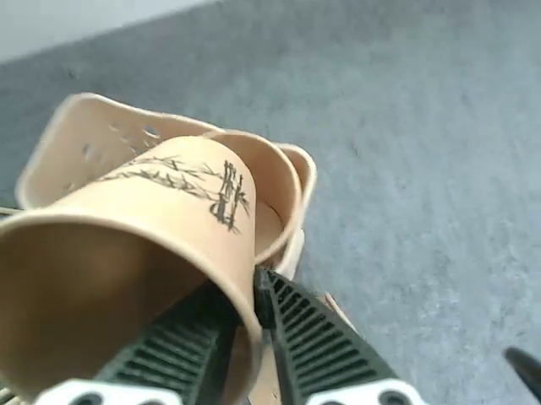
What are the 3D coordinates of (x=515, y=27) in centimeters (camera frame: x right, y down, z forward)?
(26.0, -17.9, 40.1)

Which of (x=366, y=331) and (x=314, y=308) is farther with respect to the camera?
(x=366, y=331)

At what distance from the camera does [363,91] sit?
1.268 feet

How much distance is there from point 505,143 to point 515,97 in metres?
0.05

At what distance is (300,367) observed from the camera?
86 millimetres

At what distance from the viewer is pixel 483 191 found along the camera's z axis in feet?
1.13

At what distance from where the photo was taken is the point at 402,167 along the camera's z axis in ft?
1.17

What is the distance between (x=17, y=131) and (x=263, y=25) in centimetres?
28.7

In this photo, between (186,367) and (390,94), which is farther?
(390,94)

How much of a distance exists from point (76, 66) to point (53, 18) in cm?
6.4

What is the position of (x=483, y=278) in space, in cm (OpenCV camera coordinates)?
(18.1, 6.7, 32.2)

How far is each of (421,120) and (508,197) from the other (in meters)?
0.10

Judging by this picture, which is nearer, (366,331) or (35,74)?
(366,331)

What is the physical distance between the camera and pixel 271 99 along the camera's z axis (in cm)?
39.2

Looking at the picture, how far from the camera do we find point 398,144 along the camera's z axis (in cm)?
36.3

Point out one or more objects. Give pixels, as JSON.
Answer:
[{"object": "paper cup", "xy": [128, 245]}]

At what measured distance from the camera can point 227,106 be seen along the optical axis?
396mm

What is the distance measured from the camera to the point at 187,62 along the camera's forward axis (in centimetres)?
41.8
